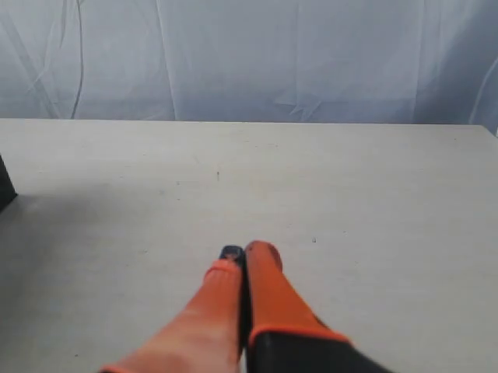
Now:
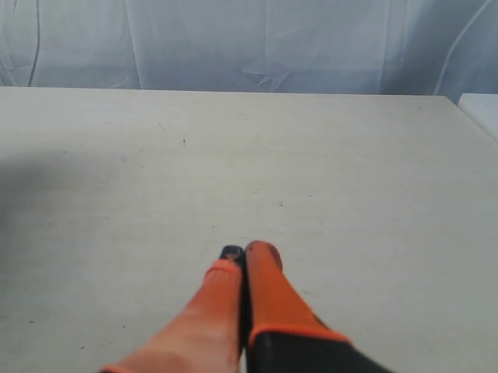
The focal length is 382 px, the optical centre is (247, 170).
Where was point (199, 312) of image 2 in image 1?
on the gripper
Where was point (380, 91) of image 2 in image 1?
[414, 120]
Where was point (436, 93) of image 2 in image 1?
[472, 122]
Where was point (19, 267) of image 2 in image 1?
[63, 301]
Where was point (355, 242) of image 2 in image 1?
[391, 282]
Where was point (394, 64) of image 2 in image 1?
[427, 92]
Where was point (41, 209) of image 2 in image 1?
[84, 242]
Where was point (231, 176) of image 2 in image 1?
[264, 210]
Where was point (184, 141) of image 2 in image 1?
[217, 173]
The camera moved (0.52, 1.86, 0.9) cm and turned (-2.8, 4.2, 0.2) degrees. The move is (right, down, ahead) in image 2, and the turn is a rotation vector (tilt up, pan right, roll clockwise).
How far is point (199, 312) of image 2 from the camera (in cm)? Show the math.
Match in image 1: it moves with the camera, so can't triangulate
Estimated depth ~ 7.7 cm
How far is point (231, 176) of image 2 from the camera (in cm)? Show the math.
Match in image 1: (264, 210)
Lens distortion: small
Corrected for the turn = (264, 210) rotated by (2.8, -4.2, -0.2) degrees = (236, 191)
Disparity in y = 191 - 176 = 15 px
Pixels from centre = 191 - 170 = 21 px
Depth = (focal length * move down - pixels from centre * move ahead) / disparity = (382 * 1.86 - 21 * 0.9) / 15 = (710.52 - 18.9) / 15 = 691.62 / 15 = 46.1 cm
